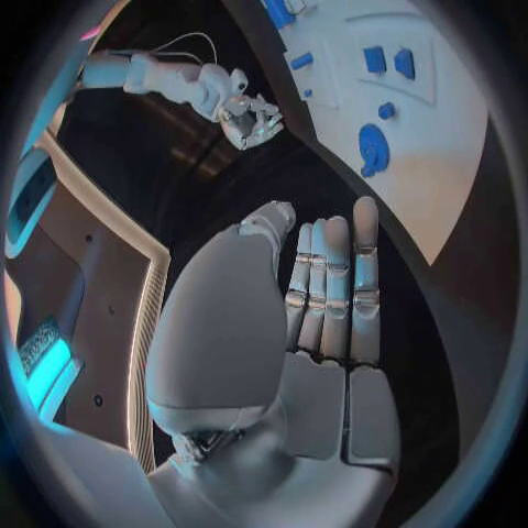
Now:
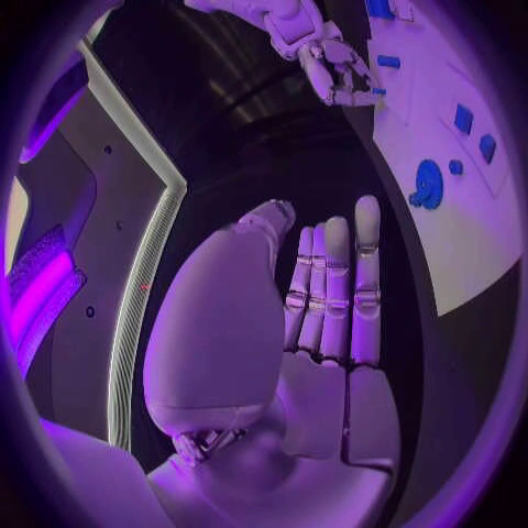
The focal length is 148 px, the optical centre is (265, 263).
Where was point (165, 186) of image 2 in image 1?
[149, 260]
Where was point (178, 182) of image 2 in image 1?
[161, 252]
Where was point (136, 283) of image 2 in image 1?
[139, 364]
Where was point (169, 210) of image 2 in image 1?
[158, 282]
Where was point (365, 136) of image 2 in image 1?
[312, 142]
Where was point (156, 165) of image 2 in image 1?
[137, 242]
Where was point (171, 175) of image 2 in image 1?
[152, 248]
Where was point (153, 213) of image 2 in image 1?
[142, 290]
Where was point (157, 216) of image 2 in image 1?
[147, 291]
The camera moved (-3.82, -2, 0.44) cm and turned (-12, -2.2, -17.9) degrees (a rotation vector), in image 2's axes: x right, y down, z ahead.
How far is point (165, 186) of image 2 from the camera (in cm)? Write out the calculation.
In image 1: (149, 260)
Lens distortion: too large to triangulate
Depth ~ 125.7 cm
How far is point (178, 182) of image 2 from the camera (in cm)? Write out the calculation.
In image 1: (161, 252)
Lens distortion: too large to triangulate
Depth ~ 135.1 cm
